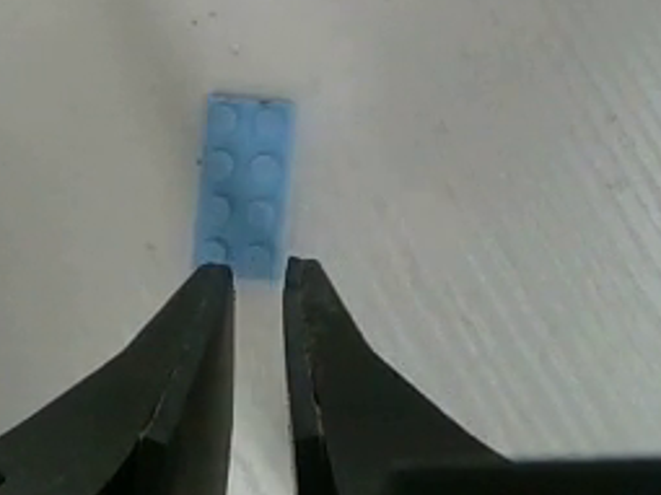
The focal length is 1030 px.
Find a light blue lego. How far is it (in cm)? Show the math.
Location: (247, 130)
Endpoints: (236, 275), (251, 97)
Size in the image = sqrt((251 - 236)^2 + (275 - 97)^2) = 179 px
Physical size ≈ 3.1 cm
Distance from the camera = focal length * physical size / size in the image = 1030 * 3.1 / 179 = 17.8 cm
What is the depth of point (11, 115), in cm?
18.6
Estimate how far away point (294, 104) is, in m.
0.179
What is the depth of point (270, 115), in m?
0.178
